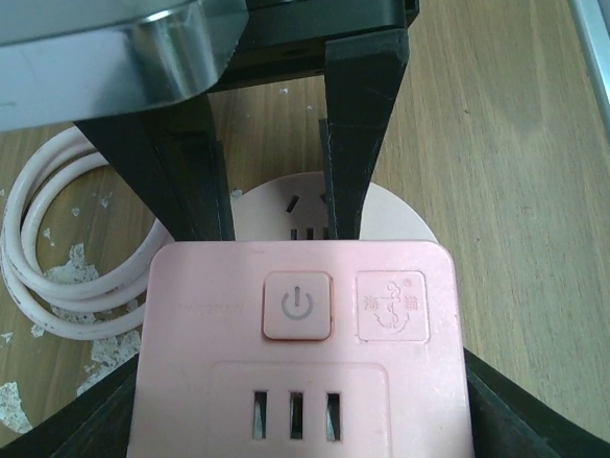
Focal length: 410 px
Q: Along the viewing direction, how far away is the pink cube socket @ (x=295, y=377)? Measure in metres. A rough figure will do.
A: ~0.07 m
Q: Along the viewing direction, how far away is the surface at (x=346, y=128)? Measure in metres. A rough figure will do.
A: ~0.10 m
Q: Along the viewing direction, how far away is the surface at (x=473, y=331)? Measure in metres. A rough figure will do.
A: ~0.16 m
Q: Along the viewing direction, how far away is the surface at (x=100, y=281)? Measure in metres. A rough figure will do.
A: ~0.18 m
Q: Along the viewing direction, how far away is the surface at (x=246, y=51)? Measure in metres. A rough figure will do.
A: ~0.10 m
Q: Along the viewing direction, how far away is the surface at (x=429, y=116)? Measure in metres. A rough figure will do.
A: ~0.20 m
